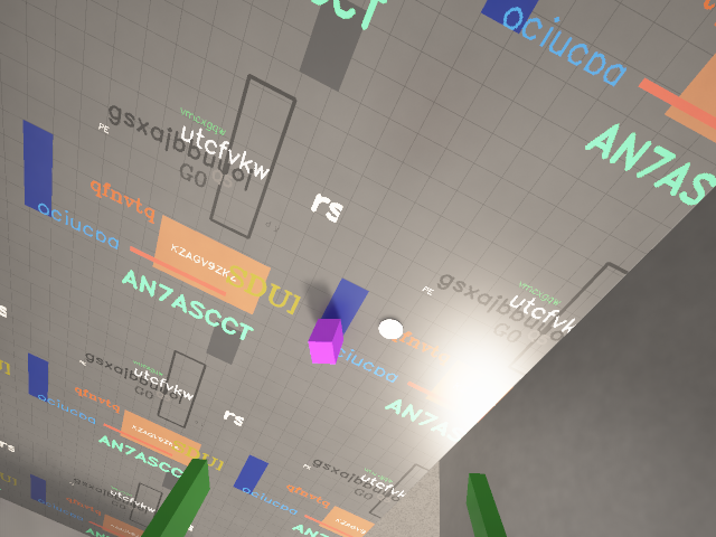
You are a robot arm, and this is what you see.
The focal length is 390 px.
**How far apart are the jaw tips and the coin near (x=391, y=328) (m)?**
0.240 m from the fingertips.

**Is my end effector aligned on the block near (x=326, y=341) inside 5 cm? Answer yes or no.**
No.

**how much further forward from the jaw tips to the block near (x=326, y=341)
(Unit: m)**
About 0.209 m along the axis.

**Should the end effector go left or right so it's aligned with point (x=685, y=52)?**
I'm going with right.

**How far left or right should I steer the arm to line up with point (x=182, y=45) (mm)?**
Probably 126 mm left.

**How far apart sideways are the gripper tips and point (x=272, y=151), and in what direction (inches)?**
Just about 2.8 in left.

